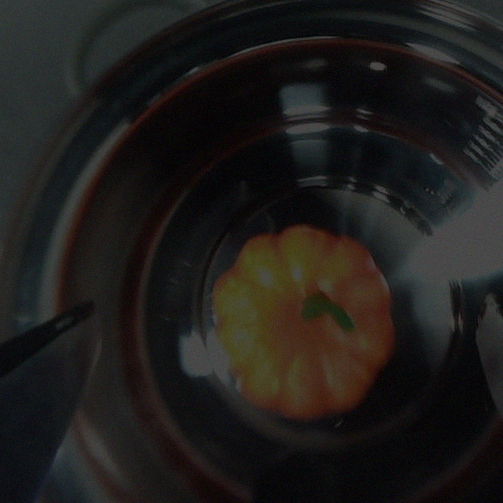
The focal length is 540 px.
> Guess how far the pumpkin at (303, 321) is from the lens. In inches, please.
9.0 in.
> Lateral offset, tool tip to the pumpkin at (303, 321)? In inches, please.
0.2 in to the right.
